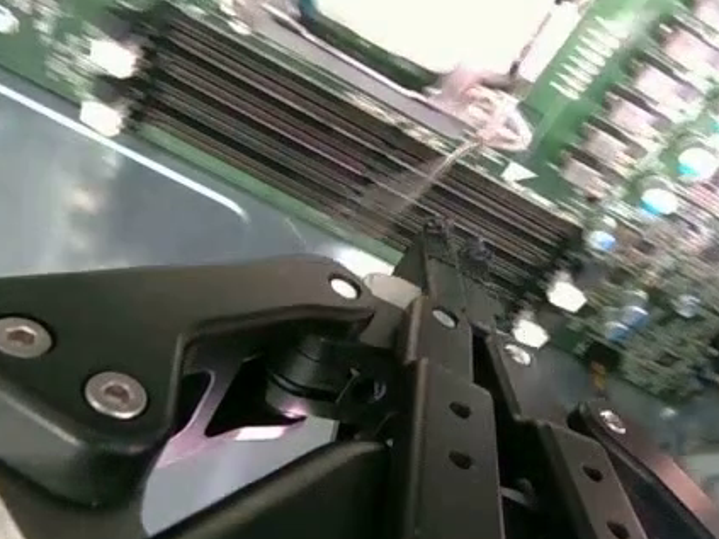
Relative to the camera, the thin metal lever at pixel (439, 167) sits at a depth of 205 millimeters.
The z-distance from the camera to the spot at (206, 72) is 201 millimeters.
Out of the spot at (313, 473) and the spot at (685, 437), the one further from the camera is the spot at (685, 437).
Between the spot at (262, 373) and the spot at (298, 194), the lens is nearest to the spot at (262, 373).
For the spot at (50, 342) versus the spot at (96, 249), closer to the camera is the spot at (50, 342).
